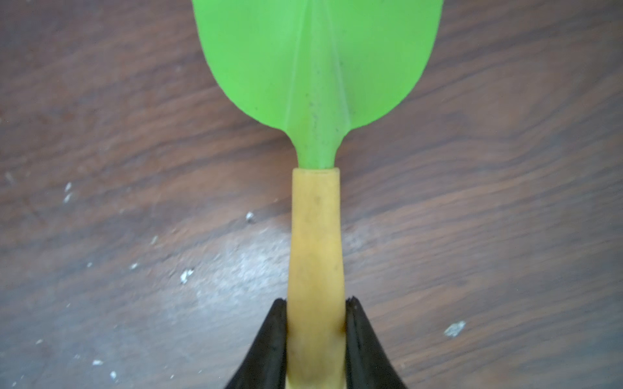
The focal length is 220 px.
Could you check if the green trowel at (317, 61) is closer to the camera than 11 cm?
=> yes
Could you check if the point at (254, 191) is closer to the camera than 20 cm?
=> yes
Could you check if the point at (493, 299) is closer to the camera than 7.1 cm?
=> no
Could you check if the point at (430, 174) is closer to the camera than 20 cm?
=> yes
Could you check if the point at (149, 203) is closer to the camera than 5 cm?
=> no
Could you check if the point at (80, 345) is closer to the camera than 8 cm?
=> no
